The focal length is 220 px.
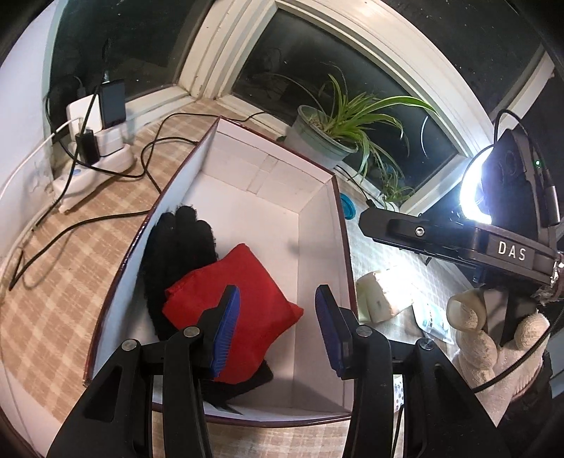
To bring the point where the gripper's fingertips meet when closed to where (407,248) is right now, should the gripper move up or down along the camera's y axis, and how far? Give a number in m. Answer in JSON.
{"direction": "up", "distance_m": 0.027}

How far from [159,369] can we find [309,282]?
213mm

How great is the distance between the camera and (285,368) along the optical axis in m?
0.21

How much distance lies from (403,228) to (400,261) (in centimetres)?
45.2

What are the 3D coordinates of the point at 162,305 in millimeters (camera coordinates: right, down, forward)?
(-98, 61, 158)

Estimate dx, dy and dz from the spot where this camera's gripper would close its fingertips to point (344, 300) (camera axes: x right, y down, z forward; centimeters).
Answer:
(6.1, 2.6, 5.6)

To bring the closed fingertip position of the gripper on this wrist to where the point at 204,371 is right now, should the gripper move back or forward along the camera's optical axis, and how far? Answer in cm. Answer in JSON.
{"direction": "back", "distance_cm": 7.0}

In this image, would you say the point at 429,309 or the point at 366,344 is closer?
the point at 366,344

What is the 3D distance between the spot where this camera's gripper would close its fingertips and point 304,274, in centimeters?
15.1

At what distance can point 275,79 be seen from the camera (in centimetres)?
44.8

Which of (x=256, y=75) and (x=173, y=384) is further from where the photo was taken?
(x=256, y=75)

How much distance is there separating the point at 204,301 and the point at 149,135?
31.1 cm

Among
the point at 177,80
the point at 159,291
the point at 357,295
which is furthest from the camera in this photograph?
the point at 177,80

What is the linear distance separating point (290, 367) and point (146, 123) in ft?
1.48

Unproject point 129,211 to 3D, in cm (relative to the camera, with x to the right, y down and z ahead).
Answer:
(-18.1, -2.8, 21.7)

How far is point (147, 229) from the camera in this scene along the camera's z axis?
0.14 meters

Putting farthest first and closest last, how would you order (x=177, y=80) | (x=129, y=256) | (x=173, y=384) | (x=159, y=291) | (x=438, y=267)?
(x=438, y=267) > (x=177, y=80) > (x=159, y=291) > (x=129, y=256) > (x=173, y=384)

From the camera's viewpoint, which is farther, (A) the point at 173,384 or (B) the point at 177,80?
(B) the point at 177,80

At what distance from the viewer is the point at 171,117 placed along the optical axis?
0.35 meters

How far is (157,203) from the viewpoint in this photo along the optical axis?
139 millimetres

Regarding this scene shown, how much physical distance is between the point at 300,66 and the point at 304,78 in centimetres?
3.5

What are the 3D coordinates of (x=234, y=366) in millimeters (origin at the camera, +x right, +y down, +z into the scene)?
(-32, 96, 135)

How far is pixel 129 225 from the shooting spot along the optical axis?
209 millimetres

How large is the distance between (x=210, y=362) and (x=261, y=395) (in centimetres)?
16.5

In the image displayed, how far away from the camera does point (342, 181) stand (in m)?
0.55

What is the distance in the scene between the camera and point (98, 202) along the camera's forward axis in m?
0.20

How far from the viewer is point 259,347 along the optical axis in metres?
0.15
